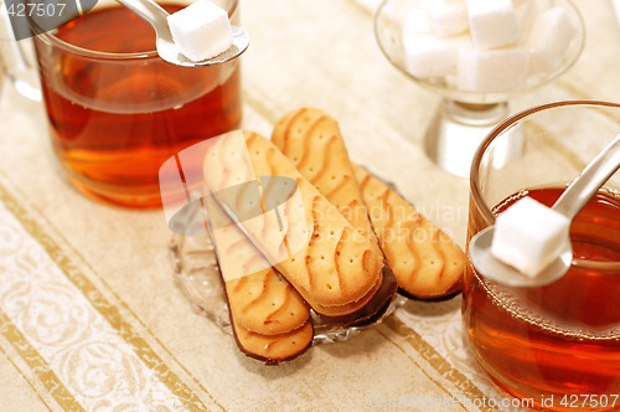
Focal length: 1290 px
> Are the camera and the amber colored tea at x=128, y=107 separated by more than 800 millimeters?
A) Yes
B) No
B)
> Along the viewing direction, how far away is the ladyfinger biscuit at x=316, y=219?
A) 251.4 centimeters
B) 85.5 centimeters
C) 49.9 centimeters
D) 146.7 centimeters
C)
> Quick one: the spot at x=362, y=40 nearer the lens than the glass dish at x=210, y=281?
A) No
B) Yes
A)
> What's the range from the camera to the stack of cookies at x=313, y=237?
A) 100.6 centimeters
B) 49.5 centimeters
B)
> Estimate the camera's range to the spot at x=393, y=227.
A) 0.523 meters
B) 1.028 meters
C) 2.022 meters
A)
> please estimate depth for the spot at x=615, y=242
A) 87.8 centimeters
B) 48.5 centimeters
B)
